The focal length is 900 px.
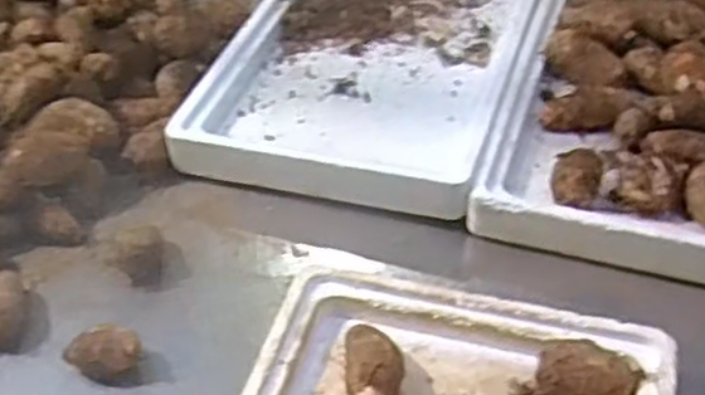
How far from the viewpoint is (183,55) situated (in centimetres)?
102.6

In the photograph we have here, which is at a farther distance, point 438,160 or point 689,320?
point 438,160

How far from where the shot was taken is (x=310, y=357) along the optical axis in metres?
0.703

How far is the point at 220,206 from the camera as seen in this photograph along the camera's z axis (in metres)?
0.880

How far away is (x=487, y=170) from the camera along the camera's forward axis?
0.845 meters

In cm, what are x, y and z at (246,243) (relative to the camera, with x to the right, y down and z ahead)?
(-10.0, 4.3, 83.7)

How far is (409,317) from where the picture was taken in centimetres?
71.6

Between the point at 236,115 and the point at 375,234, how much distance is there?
0.707ft

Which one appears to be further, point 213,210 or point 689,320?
point 213,210

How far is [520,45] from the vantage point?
101.1cm

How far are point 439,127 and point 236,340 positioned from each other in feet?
1.071

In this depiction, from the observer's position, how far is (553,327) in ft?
2.293

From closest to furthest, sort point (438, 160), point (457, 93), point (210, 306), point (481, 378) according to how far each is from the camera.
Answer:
point (481, 378), point (210, 306), point (438, 160), point (457, 93)

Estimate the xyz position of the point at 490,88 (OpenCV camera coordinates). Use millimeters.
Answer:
(140, -110, 933)

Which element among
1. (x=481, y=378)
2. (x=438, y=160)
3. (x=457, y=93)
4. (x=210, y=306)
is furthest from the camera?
(x=457, y=93)

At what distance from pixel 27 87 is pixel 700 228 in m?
0.644

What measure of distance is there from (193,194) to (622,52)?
0.493 meters

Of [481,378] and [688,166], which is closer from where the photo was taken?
[481,378]

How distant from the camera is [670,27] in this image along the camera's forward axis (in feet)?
3.155

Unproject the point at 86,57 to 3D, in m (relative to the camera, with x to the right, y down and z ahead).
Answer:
(-0.280, -0.146, 0.952)

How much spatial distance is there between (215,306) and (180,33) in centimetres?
37.6

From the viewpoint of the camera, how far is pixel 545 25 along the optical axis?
105.0 centimetres

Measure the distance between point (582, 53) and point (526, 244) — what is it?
285 millimetres
